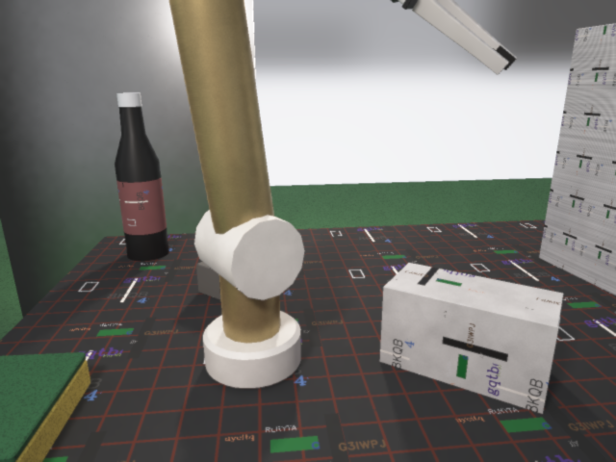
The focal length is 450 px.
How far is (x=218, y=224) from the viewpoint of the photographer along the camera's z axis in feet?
1.15

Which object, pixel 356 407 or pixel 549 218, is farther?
pixel 549 218

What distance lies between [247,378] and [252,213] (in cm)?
13.6

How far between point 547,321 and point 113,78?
1359mm

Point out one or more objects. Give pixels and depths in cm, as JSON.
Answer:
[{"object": "box", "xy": [472, 332], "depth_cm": 35.6}, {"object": "bottle", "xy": [140, 185], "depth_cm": 61.7}]

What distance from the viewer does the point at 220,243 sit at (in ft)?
1.14

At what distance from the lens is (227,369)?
0.37m

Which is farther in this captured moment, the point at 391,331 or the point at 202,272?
the point at 202,272

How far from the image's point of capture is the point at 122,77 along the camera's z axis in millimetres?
1337

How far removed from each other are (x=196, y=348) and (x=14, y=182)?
1.28 meters

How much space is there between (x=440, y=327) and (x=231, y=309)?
172 mm

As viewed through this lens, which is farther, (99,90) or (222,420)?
(99,90)

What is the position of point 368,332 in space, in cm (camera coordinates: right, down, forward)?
(6.1, 10.4, 46.0)

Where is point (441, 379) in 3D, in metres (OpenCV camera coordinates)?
(0.113, 0.126, 0.382)

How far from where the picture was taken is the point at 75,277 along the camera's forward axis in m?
0.60

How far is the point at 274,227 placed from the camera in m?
0.35

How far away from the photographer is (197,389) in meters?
0.38

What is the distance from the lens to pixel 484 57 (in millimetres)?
508
